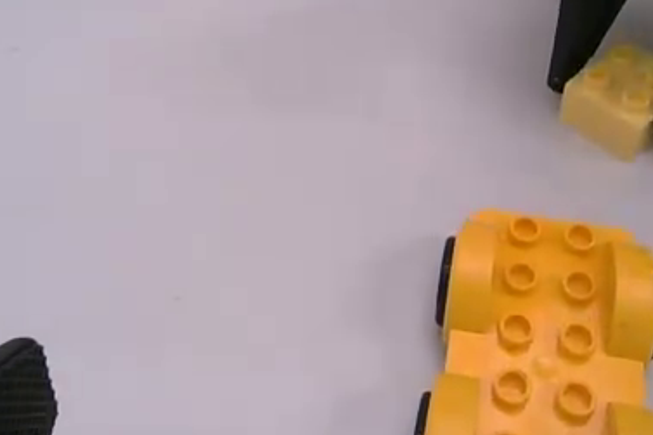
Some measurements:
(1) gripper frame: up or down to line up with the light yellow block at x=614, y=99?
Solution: Down.
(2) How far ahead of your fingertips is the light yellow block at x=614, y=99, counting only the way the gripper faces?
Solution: ~0.149m.
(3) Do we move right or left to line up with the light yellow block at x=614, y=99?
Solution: Right.
